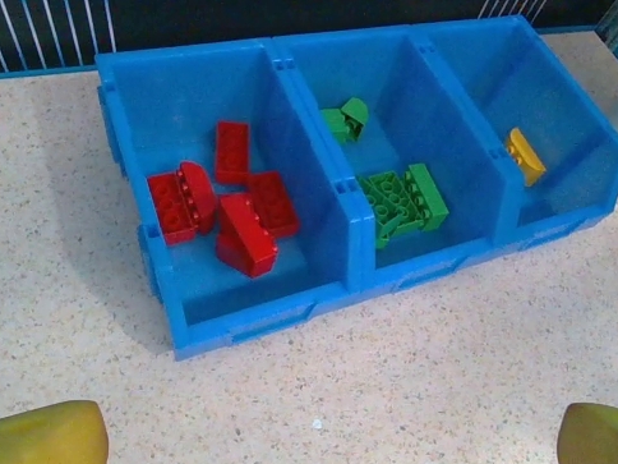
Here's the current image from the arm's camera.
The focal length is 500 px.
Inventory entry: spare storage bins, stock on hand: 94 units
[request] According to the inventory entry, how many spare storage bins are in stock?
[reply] 94 units
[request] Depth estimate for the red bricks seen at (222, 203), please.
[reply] 41.2 centimeters.
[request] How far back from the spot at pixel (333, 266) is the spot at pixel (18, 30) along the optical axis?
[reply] 9.3 centimeters.
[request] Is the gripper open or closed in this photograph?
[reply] Open
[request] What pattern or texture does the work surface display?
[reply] The pale surface has a fine, speckled pattern.
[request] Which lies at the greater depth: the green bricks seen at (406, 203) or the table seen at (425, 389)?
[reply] The green bricks.
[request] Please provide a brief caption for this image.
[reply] Toy bricks sorted by colour into bins
